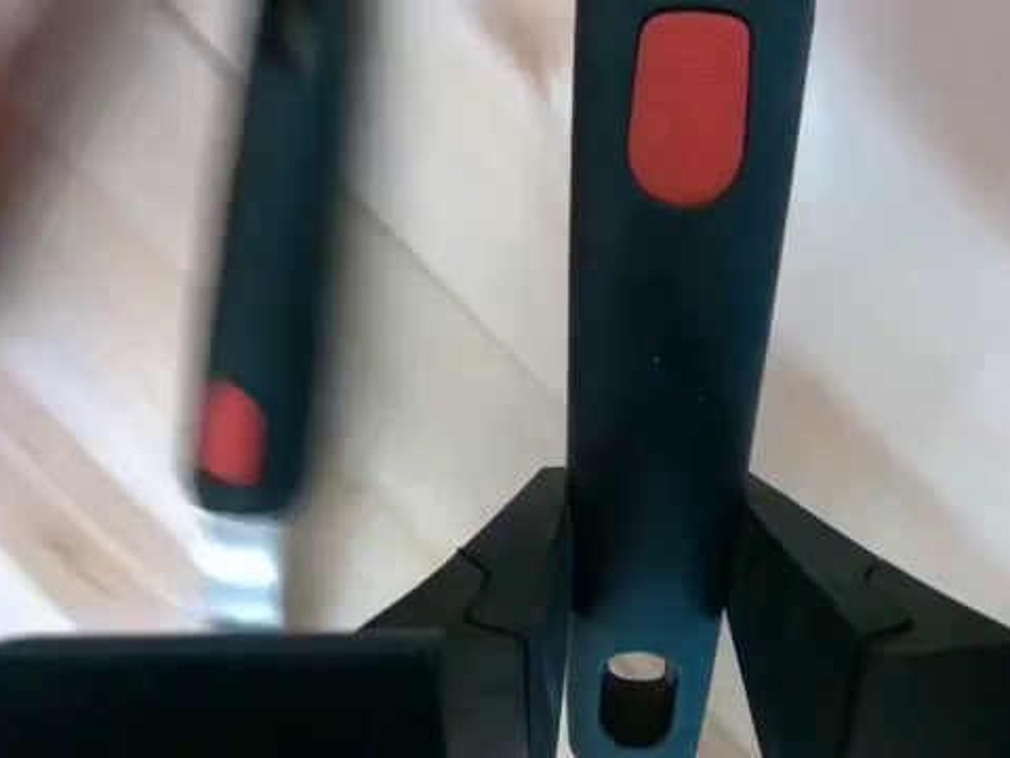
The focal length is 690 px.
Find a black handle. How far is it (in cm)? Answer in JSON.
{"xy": [691, 74], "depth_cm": 7.1}
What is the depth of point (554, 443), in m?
0.152
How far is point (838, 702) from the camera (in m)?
0.062
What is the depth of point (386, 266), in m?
0.152
